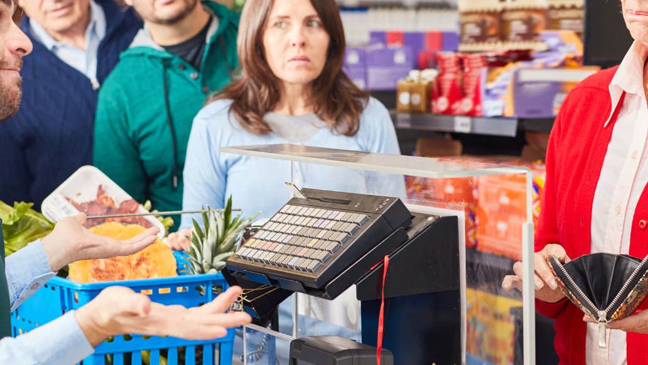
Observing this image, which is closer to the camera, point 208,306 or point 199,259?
point 208,306

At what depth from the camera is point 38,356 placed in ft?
5.15

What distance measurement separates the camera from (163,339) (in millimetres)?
2492

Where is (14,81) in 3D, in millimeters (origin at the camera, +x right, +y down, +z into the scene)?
(-505, -164, 1857)

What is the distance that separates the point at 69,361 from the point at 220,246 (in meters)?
0.98

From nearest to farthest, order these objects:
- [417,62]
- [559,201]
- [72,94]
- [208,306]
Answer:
1. [208,306]
2. [559,201]
3. [72,94]
4. [417,62]

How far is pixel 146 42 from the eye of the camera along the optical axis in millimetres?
4020

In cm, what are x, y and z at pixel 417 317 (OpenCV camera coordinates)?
(16, 23, 191)

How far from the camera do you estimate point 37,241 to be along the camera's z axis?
85.4 inches

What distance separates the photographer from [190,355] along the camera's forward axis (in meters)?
2.55

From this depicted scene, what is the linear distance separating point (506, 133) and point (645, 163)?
6.55 ft

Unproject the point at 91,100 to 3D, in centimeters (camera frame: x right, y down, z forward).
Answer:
(-84, -30, 414)

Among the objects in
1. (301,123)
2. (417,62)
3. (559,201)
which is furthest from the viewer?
(417,62)

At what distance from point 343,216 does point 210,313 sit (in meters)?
0.38

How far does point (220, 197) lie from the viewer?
11.2ft

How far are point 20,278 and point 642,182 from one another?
1183 mm

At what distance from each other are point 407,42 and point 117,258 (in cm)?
395

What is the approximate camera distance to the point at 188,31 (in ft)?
13.6

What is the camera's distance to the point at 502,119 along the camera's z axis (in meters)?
4.21

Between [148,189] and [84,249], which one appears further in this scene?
[148,189]

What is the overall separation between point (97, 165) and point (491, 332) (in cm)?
238

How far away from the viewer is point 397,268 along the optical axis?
185cm

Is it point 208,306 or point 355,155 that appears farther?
point 355,155
